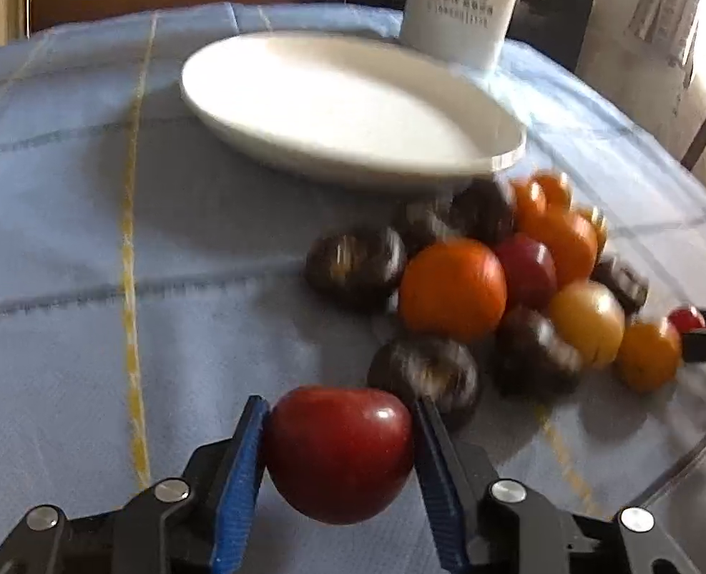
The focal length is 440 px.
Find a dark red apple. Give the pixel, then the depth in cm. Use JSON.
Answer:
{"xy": [340, 454], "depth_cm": 9.7}

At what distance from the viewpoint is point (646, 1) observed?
1.034 m

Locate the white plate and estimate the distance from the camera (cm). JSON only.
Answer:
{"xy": [345, 109], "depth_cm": 32.8}

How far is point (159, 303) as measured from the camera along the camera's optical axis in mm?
177

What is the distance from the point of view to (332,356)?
0.176m

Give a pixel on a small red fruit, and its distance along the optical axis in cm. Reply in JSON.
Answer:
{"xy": [526, 270], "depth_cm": 18.9}

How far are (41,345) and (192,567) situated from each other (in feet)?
0.458

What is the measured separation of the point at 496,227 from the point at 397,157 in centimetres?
9.5

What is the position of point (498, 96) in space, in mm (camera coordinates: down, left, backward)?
(-220, -169, -456)

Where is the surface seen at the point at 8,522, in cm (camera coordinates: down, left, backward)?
(7.9, 11.6, -9.8)

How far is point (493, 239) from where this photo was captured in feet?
0.730

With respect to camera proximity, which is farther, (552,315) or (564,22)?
(564,22)

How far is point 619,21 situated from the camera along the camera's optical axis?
1.198 m

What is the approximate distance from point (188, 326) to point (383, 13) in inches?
27.54

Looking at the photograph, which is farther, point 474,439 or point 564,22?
point 564,22

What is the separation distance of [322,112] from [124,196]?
16.2 centimetres

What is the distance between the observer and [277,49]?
36.0 cm

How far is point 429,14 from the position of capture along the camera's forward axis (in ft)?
1.553

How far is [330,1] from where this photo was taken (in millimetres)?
1100
